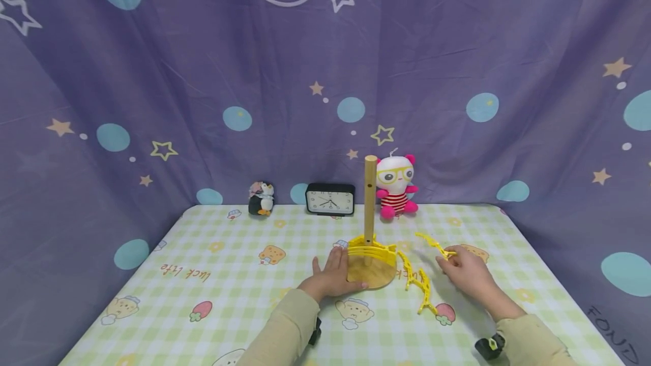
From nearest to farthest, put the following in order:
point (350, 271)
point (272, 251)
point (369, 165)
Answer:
point (369, 165) → point (350, 271) → point (272, 251)

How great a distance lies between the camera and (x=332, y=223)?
71.5 centimetres

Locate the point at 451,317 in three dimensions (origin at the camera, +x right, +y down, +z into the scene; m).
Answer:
(0.238, 0.297, 0.483)

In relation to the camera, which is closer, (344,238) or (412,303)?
(412,303)

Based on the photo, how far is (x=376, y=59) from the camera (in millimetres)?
548

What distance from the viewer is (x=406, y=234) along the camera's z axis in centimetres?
66.7

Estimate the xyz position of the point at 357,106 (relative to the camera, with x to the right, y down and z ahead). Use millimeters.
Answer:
(66, -220, 624)

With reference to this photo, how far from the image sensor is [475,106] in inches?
22.81

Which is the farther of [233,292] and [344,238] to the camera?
[344,238]

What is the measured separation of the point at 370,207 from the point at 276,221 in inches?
14.84

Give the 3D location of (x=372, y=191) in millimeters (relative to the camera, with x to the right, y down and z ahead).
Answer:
(70, 16, 425)

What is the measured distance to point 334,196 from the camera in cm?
71.6

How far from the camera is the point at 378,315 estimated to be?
494 millimetres

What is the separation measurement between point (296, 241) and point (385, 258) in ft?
0.829

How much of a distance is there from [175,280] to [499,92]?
0.896 m

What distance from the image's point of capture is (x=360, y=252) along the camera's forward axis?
0.547m

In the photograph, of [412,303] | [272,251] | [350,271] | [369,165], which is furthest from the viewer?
[272,251]

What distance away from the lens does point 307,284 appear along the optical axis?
18.29 inches

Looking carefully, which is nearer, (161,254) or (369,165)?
(369,165)

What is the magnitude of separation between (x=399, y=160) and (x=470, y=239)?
0.298 m

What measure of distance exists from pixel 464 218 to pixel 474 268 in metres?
0.284

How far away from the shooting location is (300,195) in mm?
785

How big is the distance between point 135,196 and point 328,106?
56.6cm
